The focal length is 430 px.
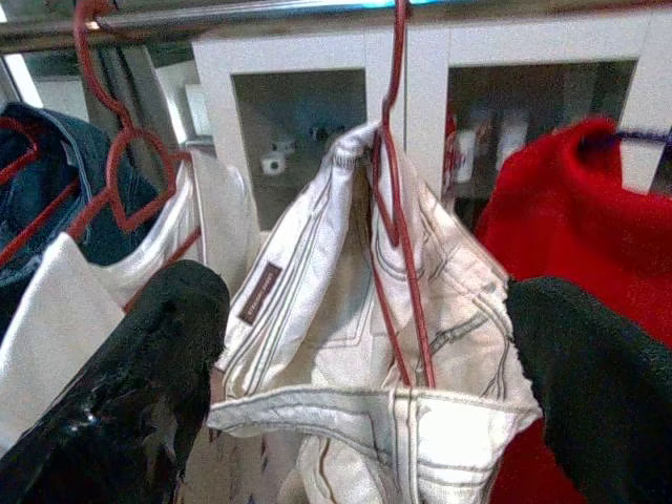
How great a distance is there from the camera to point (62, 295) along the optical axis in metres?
0.23

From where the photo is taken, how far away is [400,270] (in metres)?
0.28

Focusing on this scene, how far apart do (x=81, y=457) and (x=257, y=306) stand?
0.819ft

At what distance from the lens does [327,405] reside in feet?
0.63

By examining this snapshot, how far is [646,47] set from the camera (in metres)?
0.55

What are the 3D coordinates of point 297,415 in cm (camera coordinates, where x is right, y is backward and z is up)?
(-1.9, -20.8, -8.2)

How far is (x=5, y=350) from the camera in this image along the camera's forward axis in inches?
7.79

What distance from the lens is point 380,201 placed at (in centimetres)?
26.6

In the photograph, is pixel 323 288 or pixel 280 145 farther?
pixel 280 145

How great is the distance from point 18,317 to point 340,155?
193 mm

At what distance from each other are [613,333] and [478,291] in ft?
0.75

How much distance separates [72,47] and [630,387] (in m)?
0.33

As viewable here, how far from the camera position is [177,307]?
0.258 feet

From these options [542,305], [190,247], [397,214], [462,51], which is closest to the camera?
[542,305]

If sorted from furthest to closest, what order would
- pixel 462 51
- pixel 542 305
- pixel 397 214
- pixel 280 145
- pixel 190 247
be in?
pixel 280 145
pixel 462 51
pixel 190 247
pixel 397 214
pixel 542 305

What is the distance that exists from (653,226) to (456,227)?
0.402ft

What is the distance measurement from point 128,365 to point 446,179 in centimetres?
74.0

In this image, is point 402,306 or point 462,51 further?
point 462,51

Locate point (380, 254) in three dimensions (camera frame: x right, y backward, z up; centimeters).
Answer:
(2.9, -27.8, -0.5)

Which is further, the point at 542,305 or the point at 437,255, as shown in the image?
the point at 437,255

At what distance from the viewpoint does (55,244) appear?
0.23 meters

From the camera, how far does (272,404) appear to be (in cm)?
21.8

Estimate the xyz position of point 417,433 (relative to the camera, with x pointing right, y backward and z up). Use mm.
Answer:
(30, -158, -69)
